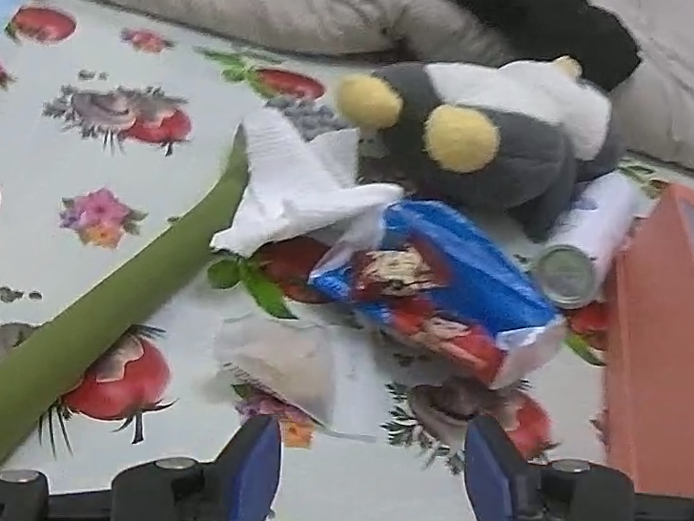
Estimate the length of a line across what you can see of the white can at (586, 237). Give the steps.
Real size ≈ 5.5 cm
Opposite edges: (557, 220), (614, 254)
Apparent size = √((614 − 557)² + (254 − 220)²) = 66 px
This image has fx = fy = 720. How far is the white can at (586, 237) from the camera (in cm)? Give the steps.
Distance = focal length × real size ÷ apparent size = 720 × 5.5 ÷ 66 = 60.0 cm
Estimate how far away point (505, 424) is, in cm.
44.8
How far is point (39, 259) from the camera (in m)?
0.40
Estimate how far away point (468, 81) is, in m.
0.59
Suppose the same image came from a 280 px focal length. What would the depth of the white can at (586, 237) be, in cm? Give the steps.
Distance = focal length × real size ÷ apparent size = 280 × 5.5 ÷ 66 = 23.3 cm
